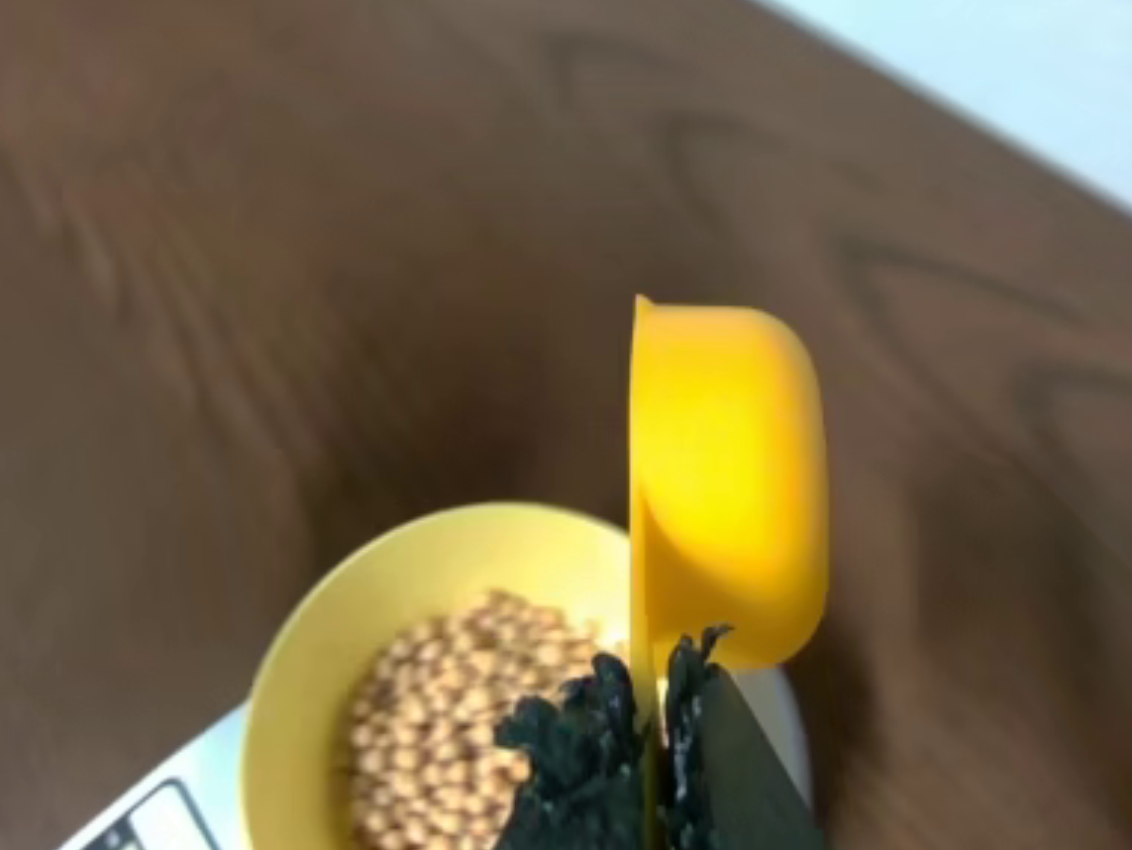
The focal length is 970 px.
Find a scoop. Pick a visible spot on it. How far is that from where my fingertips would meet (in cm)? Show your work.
Where the fingertips would meet: pixel (621, 762), depth ≈ 9.5 cm
Scoop: pixel (720, 485), depth ≈ 13.6 cm
Ahead = object depth − fingertip depth = 13.6 − 9.5 = 4.1 cm
Right of the fingertips ≈ 1.4 cm
Down from the fingertips ≈ -2.4 cm
Straight-line distance = √(ahead² + right² + down²) = √(4.1² + 1.4² + (-2.4)²) = 5.0 cm
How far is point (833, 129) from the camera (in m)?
0.455
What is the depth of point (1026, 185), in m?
0.430
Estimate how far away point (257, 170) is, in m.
0.460
